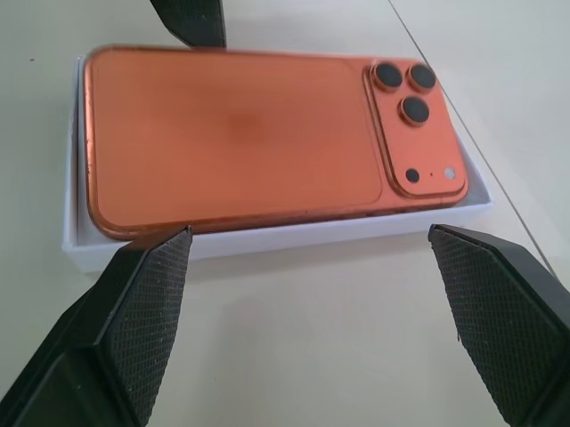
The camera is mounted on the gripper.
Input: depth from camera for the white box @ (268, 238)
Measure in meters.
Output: 0.138
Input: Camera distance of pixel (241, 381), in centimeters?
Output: 11.4
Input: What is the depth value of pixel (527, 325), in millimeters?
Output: 62
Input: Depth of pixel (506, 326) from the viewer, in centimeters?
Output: 6.7
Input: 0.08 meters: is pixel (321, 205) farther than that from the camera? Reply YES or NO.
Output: YES
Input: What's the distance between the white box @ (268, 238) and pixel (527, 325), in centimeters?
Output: 9.1
